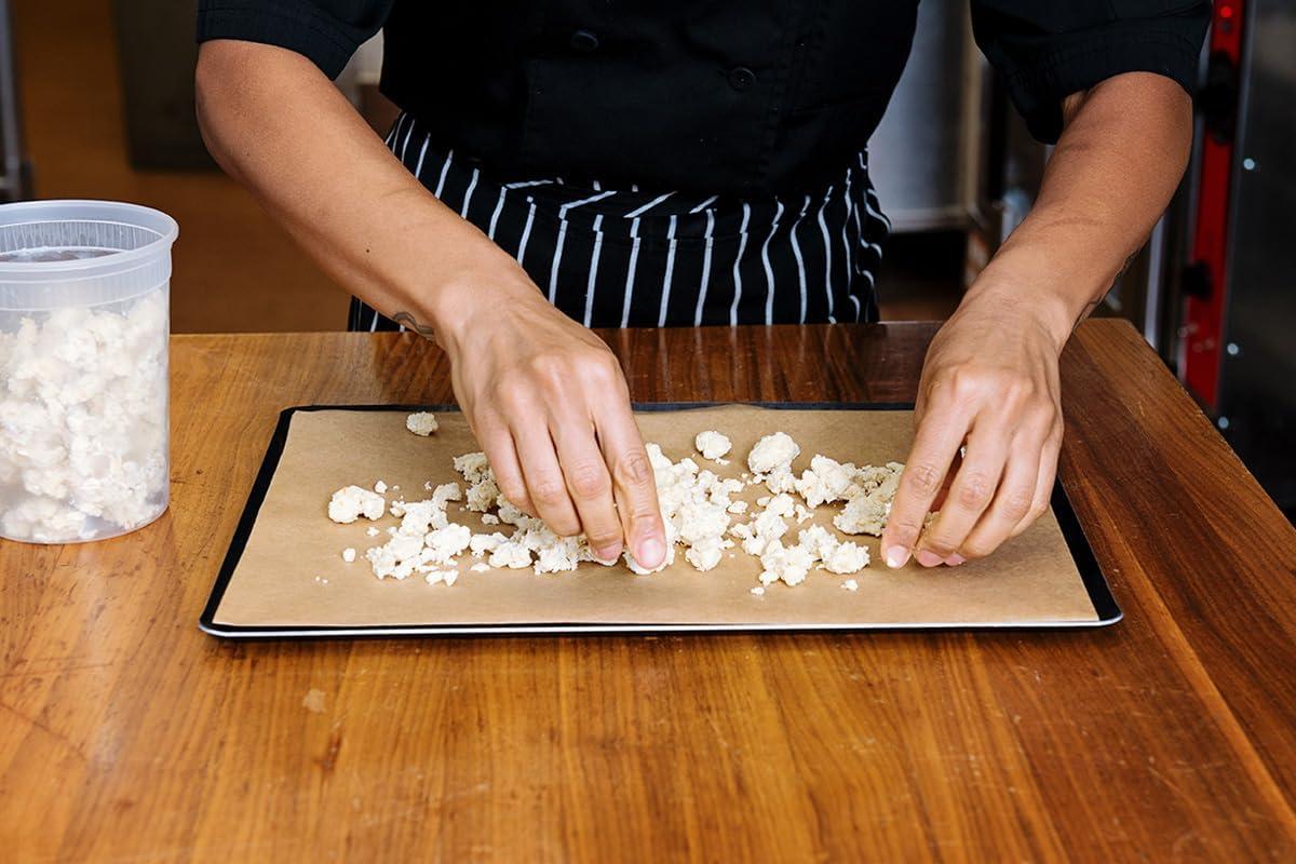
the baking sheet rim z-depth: 115 cm
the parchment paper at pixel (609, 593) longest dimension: 43 cm
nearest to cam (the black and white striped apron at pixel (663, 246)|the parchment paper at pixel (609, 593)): the parchment paper
